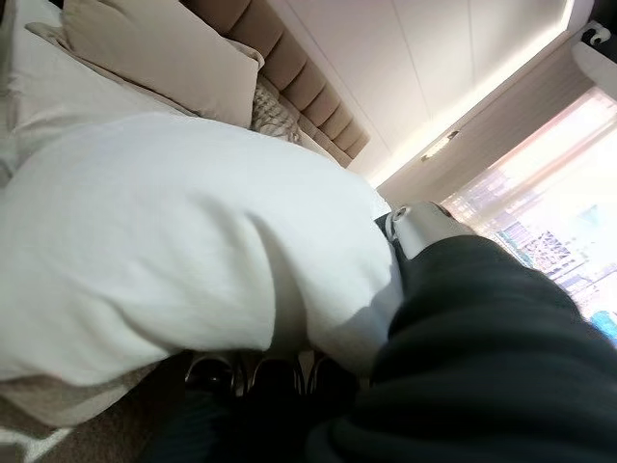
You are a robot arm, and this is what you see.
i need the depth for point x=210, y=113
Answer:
About 100.4 cm.
